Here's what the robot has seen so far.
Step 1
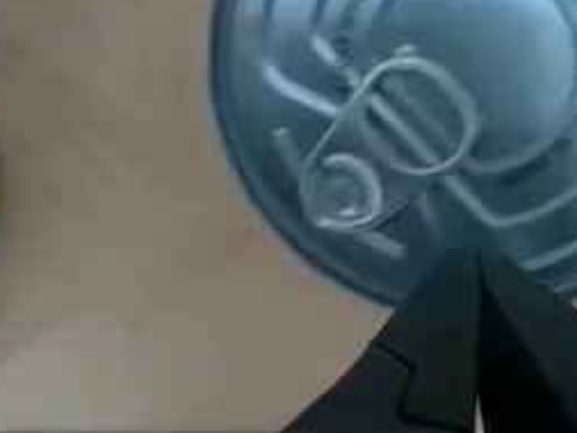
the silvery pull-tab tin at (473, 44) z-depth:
0.136m
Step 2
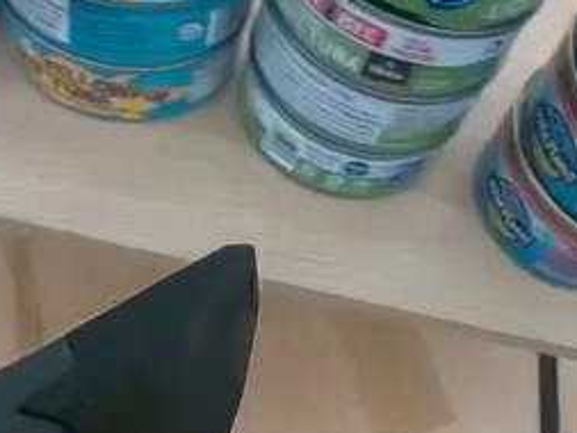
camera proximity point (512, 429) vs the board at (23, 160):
the board at (23, 160)
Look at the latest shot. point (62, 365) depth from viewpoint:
0.072m
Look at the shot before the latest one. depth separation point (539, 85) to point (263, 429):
0.034m
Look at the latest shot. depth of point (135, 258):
0.257m
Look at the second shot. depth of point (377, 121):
0.232m
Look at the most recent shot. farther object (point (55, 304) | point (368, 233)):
point (55, 304)
